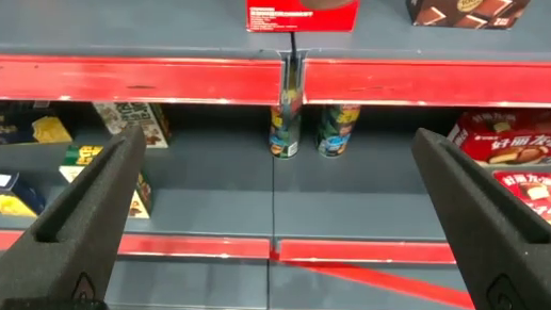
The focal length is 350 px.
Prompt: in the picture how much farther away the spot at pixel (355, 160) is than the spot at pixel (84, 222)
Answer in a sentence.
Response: The camera's distance to the spot at pixel (355, 160) is greater than its distance to the spot at pixel (84, 222) by 625 mm.

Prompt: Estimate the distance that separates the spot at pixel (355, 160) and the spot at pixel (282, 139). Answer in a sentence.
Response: The spot at pixel (355, 160) and the spot at pixel (282, 139) are 159 mm apart.

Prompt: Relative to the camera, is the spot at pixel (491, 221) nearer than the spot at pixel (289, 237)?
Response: Yes.

